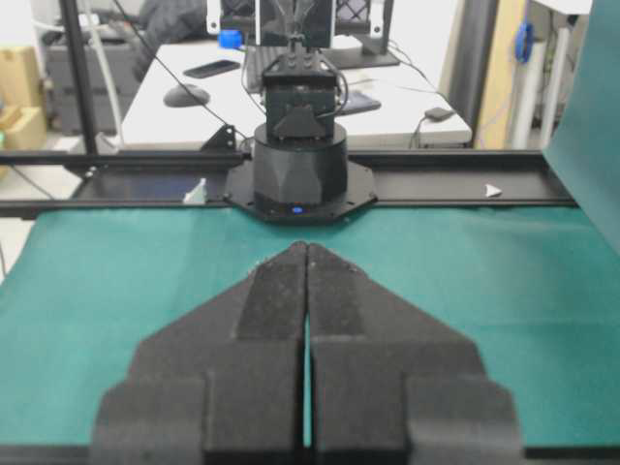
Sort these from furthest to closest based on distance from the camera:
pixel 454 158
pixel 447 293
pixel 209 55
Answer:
pixel 209 55 > pixel 454 158 > pixel 447 293

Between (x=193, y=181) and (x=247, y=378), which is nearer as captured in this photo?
(x=247, y=378)

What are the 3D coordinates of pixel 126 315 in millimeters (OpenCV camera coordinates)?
(-177, 73, 620)

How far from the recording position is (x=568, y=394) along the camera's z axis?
1.752 ft

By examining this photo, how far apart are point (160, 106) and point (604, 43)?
2.537 feet

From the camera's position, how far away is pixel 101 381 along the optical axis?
539 mm

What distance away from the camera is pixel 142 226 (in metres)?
0.776

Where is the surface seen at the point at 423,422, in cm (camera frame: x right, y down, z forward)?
(1.5, 2.2, 7.8)

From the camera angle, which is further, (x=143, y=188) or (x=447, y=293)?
(x=143, y=188)

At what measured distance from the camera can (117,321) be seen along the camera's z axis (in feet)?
2.005

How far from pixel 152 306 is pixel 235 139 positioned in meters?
0.417

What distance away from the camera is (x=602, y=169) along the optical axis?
76.8cm

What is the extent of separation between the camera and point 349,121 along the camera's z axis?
1.136 m

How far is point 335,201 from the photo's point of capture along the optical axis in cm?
79.6

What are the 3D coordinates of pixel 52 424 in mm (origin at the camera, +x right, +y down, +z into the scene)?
(-200, 144, 496)

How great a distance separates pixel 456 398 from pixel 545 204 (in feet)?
2.699

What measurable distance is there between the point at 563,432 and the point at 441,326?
45.6cm

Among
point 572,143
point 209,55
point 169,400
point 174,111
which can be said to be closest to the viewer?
point 169,400

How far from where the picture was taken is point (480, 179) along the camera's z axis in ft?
3.007

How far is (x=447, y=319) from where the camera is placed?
0.624 metres

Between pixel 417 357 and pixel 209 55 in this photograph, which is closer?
pixel 417 357

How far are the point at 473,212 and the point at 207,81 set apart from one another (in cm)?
72.8

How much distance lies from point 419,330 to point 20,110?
3.505 meters
